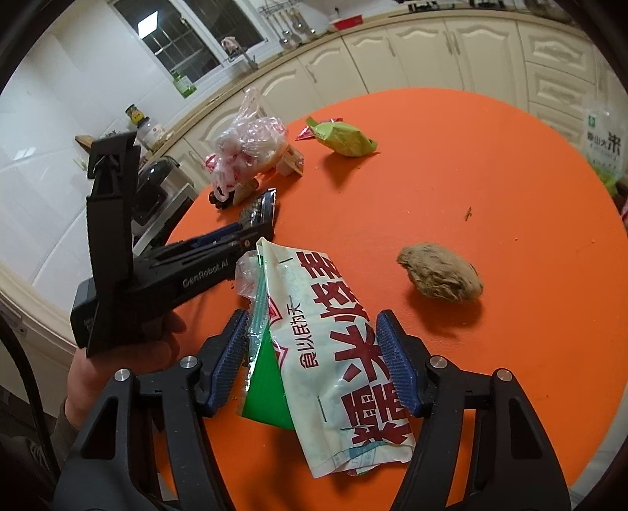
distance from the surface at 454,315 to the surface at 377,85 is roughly 73.3 in
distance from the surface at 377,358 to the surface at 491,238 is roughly 4.1 in
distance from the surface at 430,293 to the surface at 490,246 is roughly 2.3 in
